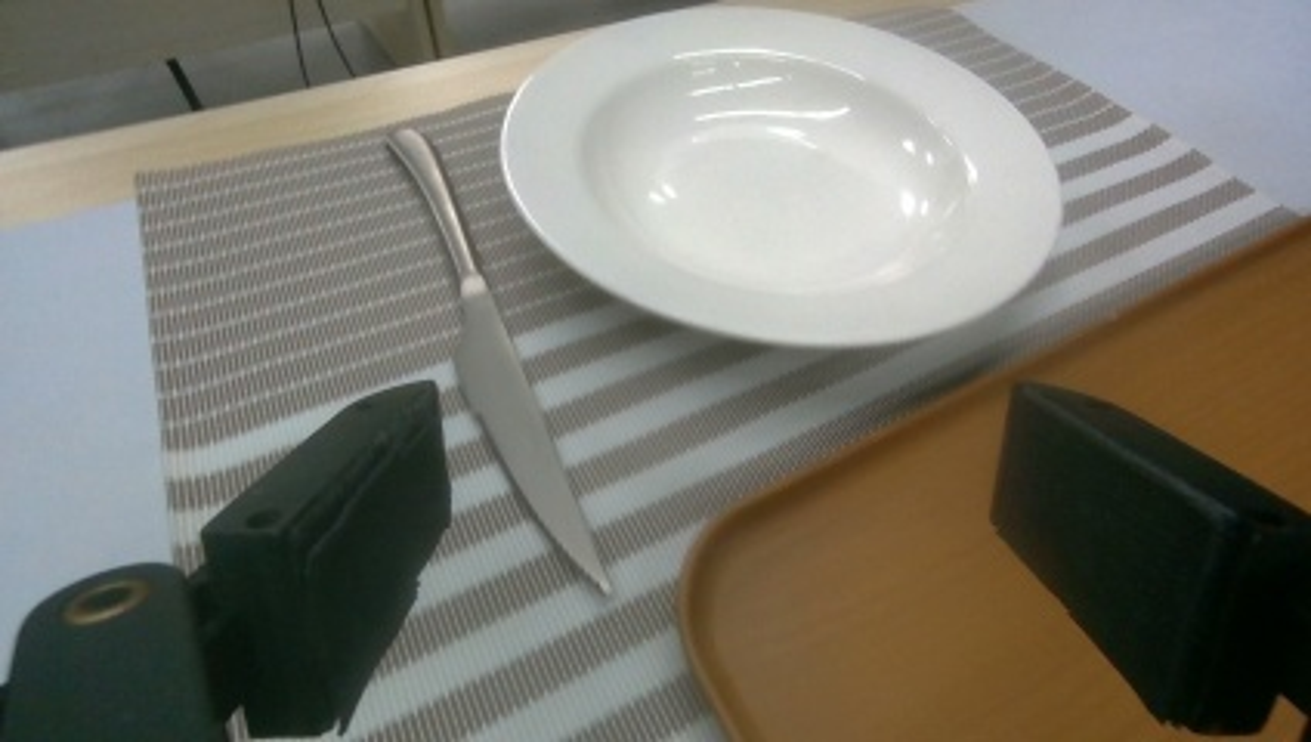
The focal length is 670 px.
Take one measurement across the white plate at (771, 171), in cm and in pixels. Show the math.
Physical span ≈ 20.4 cm
Opposite edges: (508, 122), (1057, 232)
Span in the image = √((1057 − 508)² + (232 − 122)²) = 560 px
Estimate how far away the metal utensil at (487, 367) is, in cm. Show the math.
Physical span ≈ 2.0 cm
Opposite edges: (458, 379), (515, 356)
Span in the image = √((515 − 458)² + (379 − 356)²) = 61 px
Depth = focal length × physical span ÷ span in the image = 670 × 2.0 ÷ 61 = 22.0 cm
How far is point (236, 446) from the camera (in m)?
0.204
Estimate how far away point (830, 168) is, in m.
0.293
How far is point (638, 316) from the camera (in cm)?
24.6
